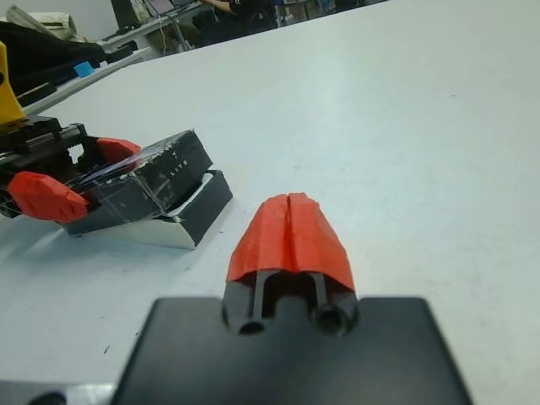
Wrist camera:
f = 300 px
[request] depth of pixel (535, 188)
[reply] around 12.7 cm
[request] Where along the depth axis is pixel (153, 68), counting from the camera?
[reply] around 74.5 cm
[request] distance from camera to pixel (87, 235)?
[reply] around 21.6 cm
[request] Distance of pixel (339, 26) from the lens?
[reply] around 49.8 cm
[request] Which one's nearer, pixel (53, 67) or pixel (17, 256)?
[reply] pixel (17, 256)
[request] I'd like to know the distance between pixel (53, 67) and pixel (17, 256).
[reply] around 116.3 cm
